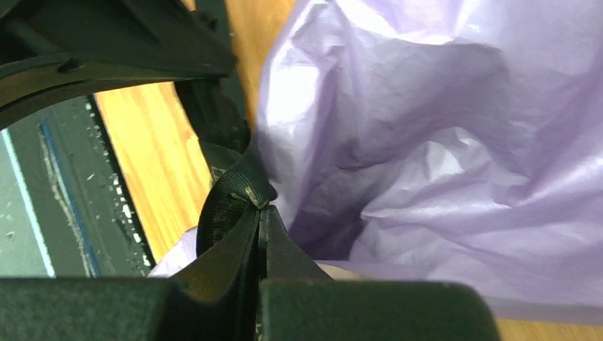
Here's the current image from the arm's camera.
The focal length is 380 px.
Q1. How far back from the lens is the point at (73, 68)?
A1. approximately 13 centimetres

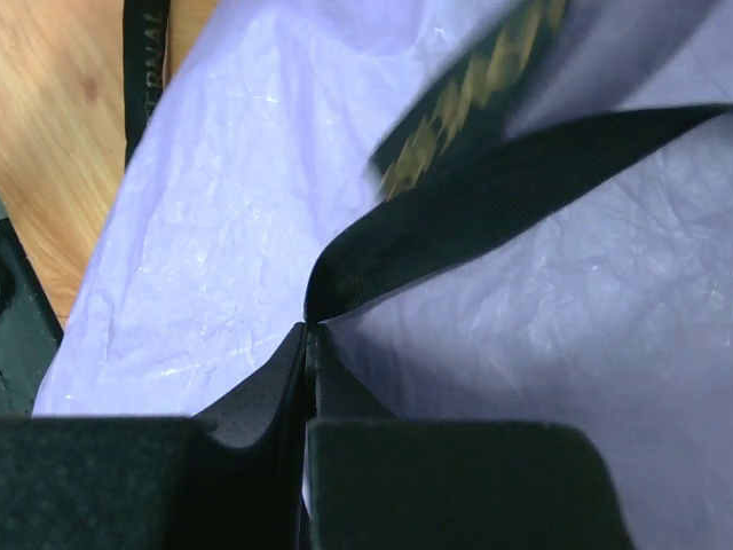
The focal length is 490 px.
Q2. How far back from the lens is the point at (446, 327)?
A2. approximately 14 centimetres

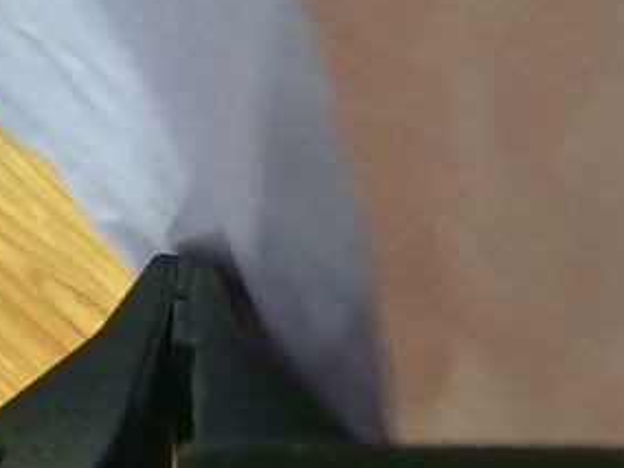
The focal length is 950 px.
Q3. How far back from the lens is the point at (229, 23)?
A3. approximately 13 centimetres

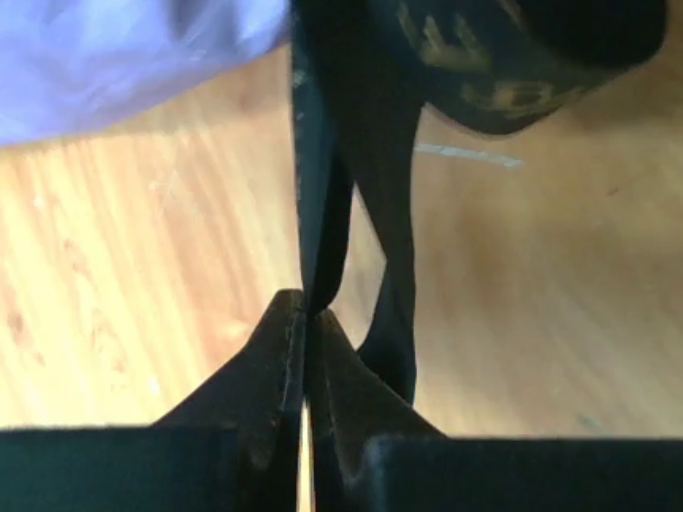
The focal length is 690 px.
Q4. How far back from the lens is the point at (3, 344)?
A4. approximately 35 centimetres

